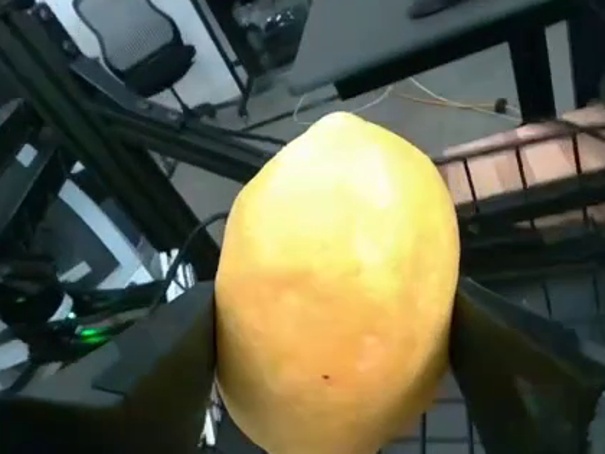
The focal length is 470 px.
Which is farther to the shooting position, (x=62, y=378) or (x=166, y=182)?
(x=166, y=182)

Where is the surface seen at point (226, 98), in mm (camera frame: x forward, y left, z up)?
(2951, 485, 817)

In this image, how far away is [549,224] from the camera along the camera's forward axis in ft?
1.145

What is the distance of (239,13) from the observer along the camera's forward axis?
2.741 meters

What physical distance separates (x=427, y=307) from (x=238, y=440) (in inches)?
11.22

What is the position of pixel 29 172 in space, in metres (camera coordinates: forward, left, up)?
(0.534, 0.320, 0.064)

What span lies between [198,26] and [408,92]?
129.1 cm

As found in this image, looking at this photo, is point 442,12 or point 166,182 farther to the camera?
point 442,12

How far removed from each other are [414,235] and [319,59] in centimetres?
62.8

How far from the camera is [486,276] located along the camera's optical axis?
0.344 m

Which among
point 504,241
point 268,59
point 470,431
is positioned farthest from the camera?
point 268,59

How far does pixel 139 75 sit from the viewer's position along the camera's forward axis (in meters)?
2.582

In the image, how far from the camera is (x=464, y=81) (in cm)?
209.3

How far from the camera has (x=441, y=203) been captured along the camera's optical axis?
0.324 feet

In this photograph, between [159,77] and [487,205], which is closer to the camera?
[487,205]

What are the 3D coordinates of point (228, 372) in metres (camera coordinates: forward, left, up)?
(0.098, 0.016, -0.031)

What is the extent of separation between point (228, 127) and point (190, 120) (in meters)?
2.539

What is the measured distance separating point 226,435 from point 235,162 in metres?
0.197

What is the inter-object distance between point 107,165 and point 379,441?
283 millimetres

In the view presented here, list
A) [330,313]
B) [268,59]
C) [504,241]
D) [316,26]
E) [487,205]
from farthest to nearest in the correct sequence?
1. [268,59]
2. [316,26]
3. [487,205]
4. [504,241]
5. [330,313]

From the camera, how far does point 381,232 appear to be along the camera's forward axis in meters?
0.088

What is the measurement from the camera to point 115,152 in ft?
1.028

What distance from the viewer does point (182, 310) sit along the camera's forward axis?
8.6 centimetres
